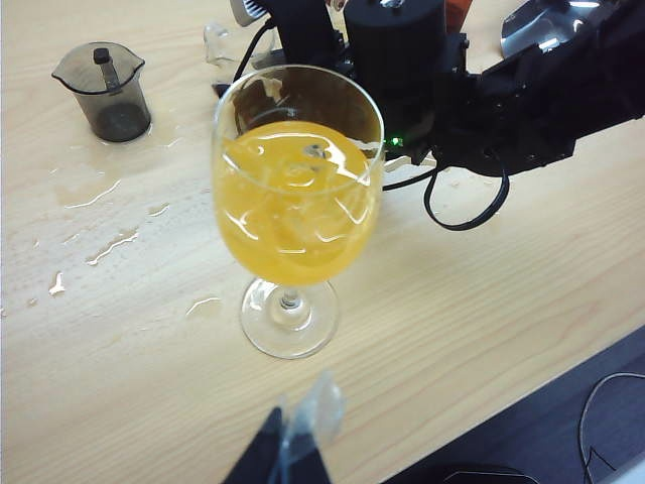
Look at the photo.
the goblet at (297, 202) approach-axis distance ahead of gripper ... 9.0 cm.
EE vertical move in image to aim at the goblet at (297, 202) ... Up.
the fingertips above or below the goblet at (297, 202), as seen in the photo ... Below.
